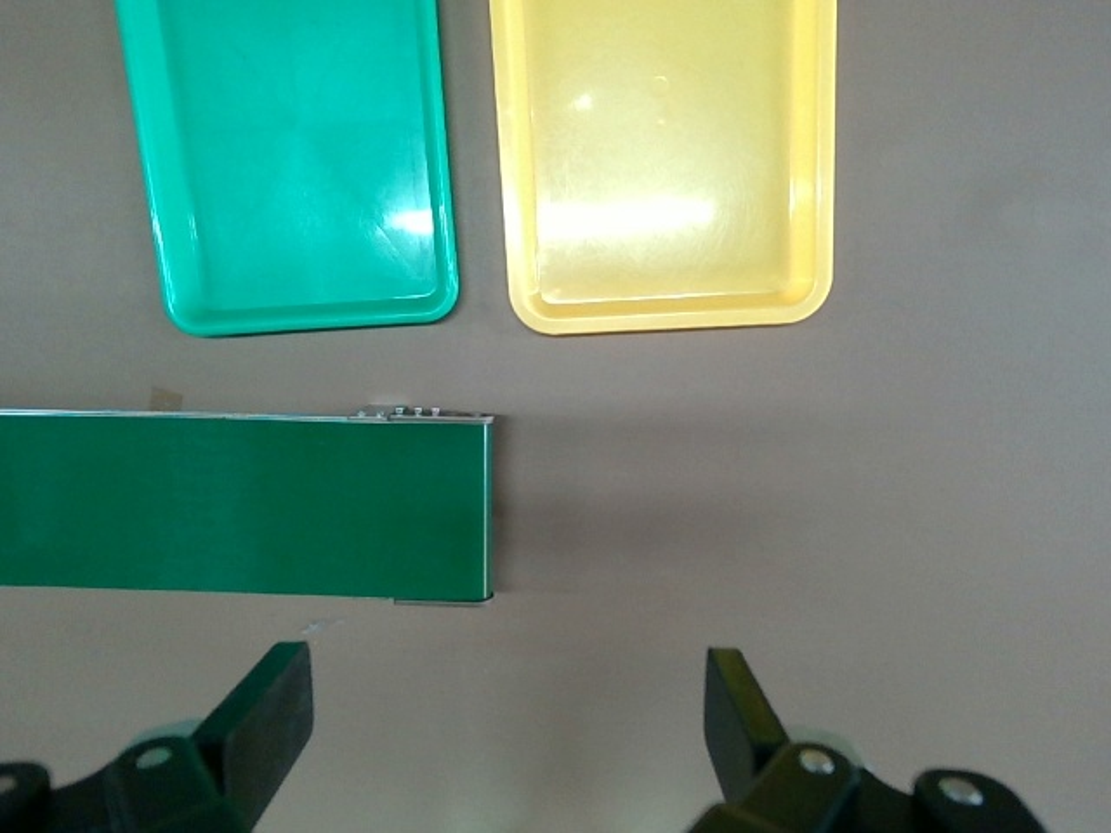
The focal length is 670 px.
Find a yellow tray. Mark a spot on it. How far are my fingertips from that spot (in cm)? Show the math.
Where the fingertips would meet: at (515, 663), depth ≈ 16.4 cm
Yellow tray: at (660, 157), depth ≈ 55.5 cm
Forward = object depth - fingertip depth = 55.5 - 16.4 = 39.1 cm
Right of the fingertips ≈ 9.4 cm
Down from the fingertips ≈ -27.7 cm
Distance = √(forward² + right² + down²) = √(39.1² + 9.4² + (-27.7)²) = 48.8 cm
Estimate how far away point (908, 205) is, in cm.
55.4
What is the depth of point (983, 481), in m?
0.593
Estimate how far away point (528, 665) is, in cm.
63.8
